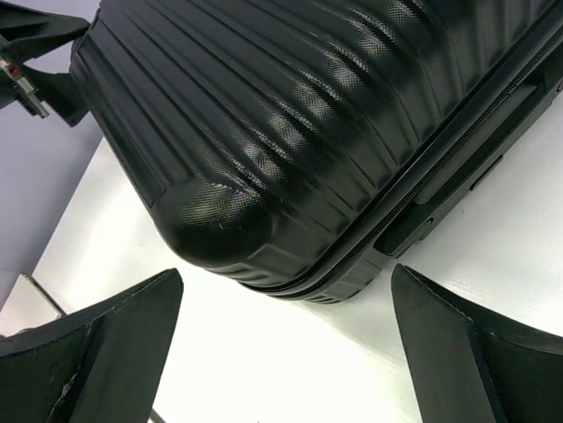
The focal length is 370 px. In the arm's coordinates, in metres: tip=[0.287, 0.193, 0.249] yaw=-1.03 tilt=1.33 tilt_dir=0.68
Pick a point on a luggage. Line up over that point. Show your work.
Luggage: pixel (307, 103)
Spot straight below the gripper: (416, 327)
Gap right in the image ≈ 0.006 m (measured parallel to the ground, though from here the point appears left of the landing spot)
Gap up in the image ≈ 0.082 m
Image right, in the arm's axes = (cos(yaw), sin(yaw)) = (cos(-1.03), sin(-1.03)) = (0.515, -0.857)
Image up, in the arm's axes = (-sin(yaw), cos(yaw)) = (0.857, 0.515)
Move = gap right · image right + gap up · image up = 0.006 · (0.515, -0.857) + 0.082 · (0.857, 0.515) = (0.073, 0.037) m
New position = tip + move = (0.287, 0.193) + (0.073, 0.037) = (0.360, 0.230) m
Length of the move = √(0.073² + 0.037²) = 0.082 m
Lined up before the move (within 0.02 m)? 0.082 ≥ 0.02, so no
